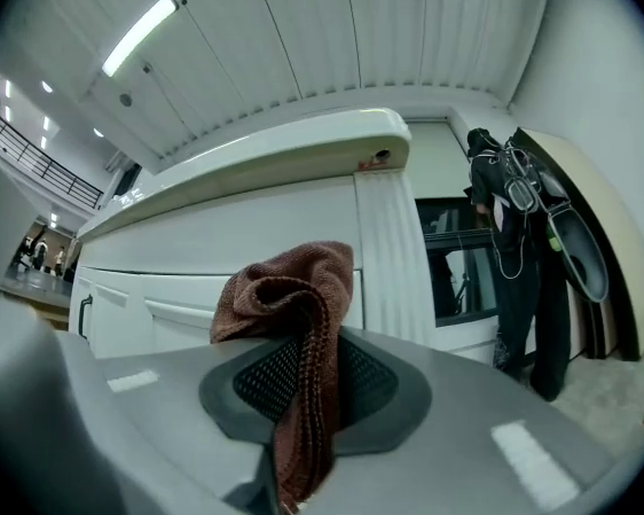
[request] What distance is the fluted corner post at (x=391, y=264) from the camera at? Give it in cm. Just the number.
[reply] 12.9
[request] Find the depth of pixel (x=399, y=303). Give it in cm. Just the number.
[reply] 12.1
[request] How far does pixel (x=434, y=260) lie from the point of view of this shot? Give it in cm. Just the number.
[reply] 123.4
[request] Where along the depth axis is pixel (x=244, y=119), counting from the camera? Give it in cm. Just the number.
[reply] 188.4
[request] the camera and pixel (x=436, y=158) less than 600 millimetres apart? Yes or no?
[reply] No.
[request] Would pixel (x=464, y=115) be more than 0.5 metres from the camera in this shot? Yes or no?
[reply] Yes.
